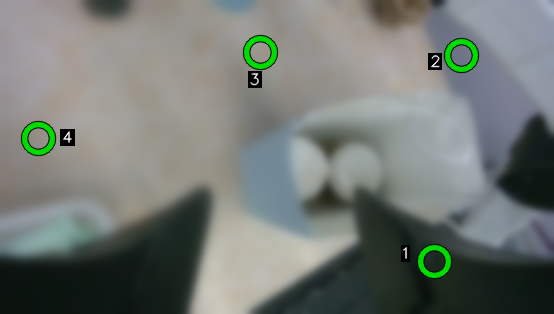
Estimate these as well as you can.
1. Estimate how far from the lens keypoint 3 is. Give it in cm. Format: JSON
{"value_cm": 52.7}
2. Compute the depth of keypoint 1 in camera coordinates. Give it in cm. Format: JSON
{"value_cm": 6.9}
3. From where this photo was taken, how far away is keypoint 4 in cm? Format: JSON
{"value_cm": 39.2}
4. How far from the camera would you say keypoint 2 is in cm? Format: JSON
{"value_cm": 71.1}
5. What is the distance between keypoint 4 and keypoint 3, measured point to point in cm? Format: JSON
{"value_cm": 37.3}
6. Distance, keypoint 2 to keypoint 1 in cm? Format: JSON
{"value_cm": 81.7}
